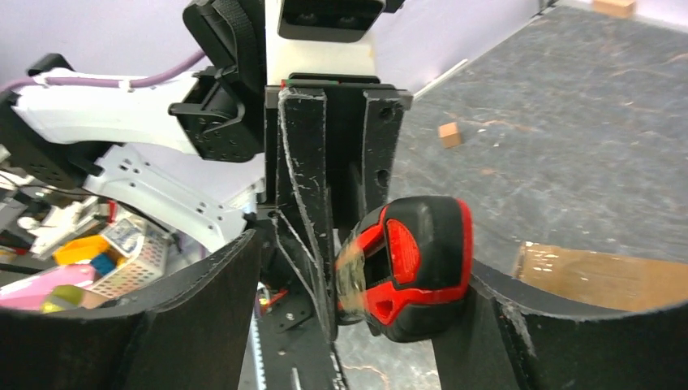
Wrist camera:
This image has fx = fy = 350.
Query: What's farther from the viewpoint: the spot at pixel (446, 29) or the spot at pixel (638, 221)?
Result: the spot at pixel (446, 29)
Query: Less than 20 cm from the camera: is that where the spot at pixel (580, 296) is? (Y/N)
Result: N
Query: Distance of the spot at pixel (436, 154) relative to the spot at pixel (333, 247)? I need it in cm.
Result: approx. 50.0 cm
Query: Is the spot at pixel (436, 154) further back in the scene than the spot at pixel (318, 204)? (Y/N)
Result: Y
